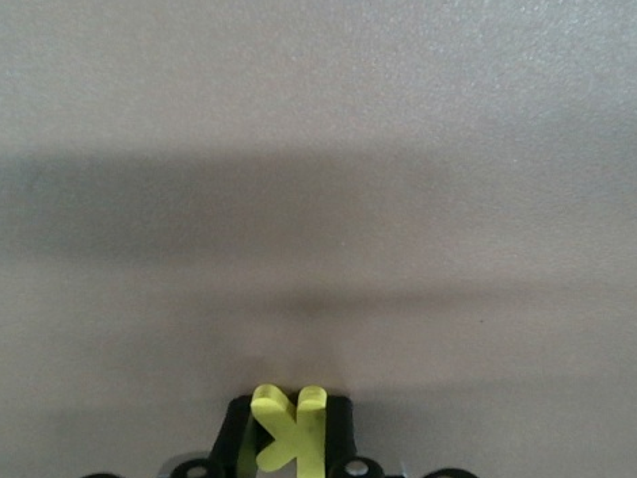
<question>More than 0.06 meters between the camera and the spot at (531, 134)? Return JSON.</question>
<answer>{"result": true}</answer>
<question>Using depth, how far is the spot at (359, 31) from the spot at (274, 3) (m)? Return JSON.</question>
<answer>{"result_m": 0.022}</answer>
<question>distance camera the spot at (512, 415)
Measure in m. Return JSON.</question>
<answer>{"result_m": 0.154}</answer>
<question>I'd like to know the distance between the spot at (512, 415) and the spot at (603, 0). Measure in m. Return JSON.</question>
<answer>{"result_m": 0.115}</answer>
<question>In terms of distance to the camera, which is greater: the spot at (359, 31) or the spot at (594, 400)? Return JSON.</question>
<answer>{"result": "spot at (594, 400)"}</answer>
<question>Using depth, how far is the spot at (531, 134) from the spot at (479, 159) (m)? Return JSON.</question>
<answer>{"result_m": 0.015}</answer>
<question>Quick one: depth of the spot at (479, 159) (m)? Return JSON.</question>
<answer>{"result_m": 0.136}</answer>
<question>distance camera the spot at (603, 0)
Measure in m. Return JSON.</question>
<answer>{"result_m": 0.126}</answer>
